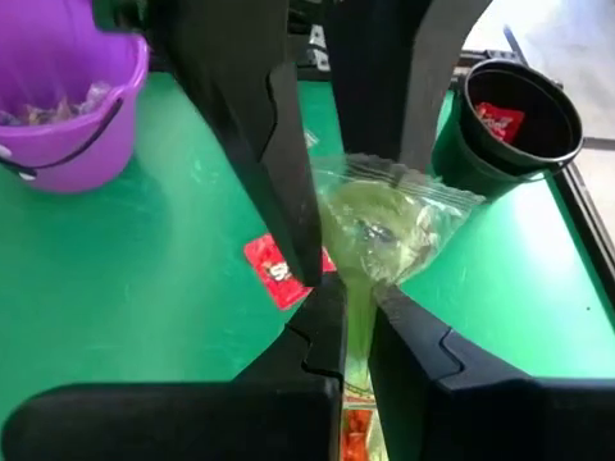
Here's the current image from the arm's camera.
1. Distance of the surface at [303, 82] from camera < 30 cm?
No
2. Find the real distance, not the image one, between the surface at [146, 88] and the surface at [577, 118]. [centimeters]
approx 50.0 cm
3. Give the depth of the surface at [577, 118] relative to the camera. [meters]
It's 0.460 m away.
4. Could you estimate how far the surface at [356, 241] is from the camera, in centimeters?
Looks like 9.6 cm.
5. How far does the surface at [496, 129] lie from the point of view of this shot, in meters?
0.518 m from the camera.
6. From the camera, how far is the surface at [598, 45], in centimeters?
Depth: 237.9 cm.
